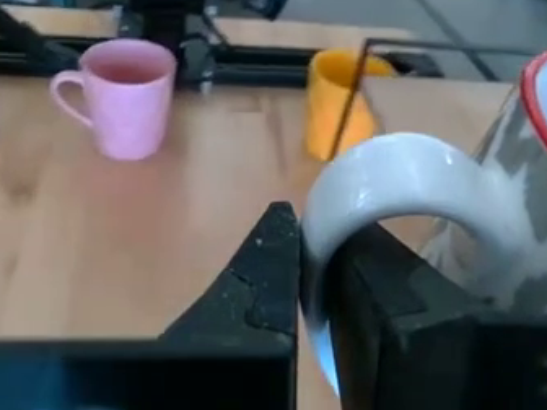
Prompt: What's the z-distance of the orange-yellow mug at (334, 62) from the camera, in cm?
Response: That's 57 cm.

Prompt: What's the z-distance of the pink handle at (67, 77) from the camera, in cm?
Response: That's 51 cm.

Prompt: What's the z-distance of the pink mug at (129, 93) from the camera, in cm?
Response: That's 49 cm.

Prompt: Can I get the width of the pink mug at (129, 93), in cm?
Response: Around 11 cm across.

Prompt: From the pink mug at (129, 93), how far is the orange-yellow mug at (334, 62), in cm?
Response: approx 23 cm

